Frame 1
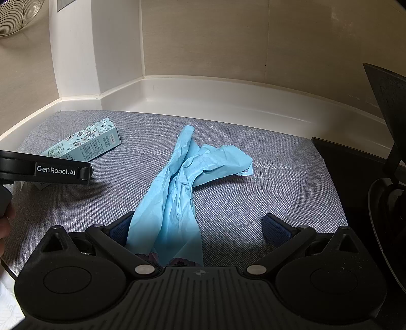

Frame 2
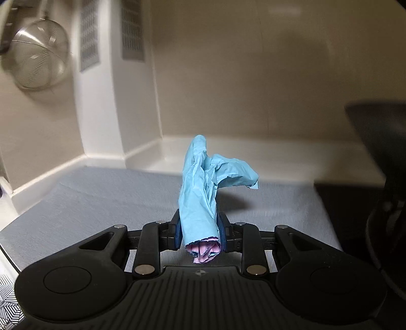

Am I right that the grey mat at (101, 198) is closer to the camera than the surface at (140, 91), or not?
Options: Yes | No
Yes
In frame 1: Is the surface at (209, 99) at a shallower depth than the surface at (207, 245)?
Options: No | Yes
No
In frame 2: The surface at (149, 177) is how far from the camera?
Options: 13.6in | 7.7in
13.6in
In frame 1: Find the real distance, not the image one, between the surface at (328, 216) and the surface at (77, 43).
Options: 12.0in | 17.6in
17.6in
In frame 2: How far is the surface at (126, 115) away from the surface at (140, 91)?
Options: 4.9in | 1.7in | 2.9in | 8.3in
2.9in
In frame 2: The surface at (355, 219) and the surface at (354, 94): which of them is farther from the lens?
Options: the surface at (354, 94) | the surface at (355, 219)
the surface at (354, 94)
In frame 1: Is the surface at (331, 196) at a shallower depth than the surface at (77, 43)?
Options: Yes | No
Yes
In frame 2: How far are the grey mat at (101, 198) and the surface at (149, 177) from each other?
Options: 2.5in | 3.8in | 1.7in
3.8in
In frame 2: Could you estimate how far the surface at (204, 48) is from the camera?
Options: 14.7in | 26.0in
14.7in
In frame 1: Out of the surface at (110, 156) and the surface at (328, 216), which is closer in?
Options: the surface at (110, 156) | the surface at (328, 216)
the surface at (328, 216)
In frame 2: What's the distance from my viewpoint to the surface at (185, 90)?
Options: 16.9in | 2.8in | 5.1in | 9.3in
16.9in
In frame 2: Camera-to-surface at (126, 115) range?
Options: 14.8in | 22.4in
14.8in
